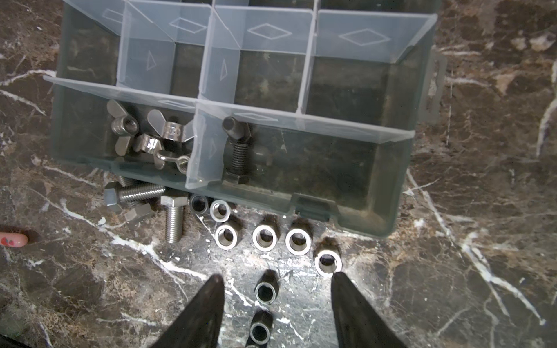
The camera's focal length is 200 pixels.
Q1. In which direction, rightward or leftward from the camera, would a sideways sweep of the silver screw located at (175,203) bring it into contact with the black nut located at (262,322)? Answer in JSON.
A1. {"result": "rightward"}

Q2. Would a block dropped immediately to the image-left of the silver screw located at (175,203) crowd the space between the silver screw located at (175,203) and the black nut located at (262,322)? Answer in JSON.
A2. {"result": "no"}

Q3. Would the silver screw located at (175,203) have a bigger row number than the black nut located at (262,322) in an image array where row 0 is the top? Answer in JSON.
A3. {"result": "no"}

